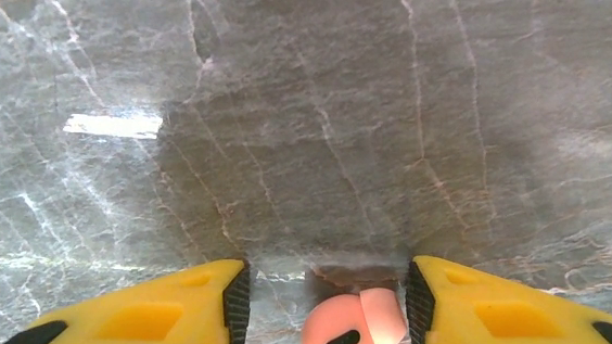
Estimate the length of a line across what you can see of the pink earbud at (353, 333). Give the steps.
Physical size ~ 2.1 cm
Edges: (302, 333), (404, 333)
Size in pixels = 404 - 302 = 102 px
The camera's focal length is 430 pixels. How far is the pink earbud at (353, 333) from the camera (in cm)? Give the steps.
Distance = focal length * physical size / size in pixels = 430 * 2.1 / 102 = 8.9 cm
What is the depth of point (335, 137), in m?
0.077
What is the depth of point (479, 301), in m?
0.070
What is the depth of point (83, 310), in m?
0.066
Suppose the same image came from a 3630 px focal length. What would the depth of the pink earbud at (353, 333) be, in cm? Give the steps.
Distance = focal length * physical size / size in pixels = 3630 * 2.1 / 102 = 74.7 cm
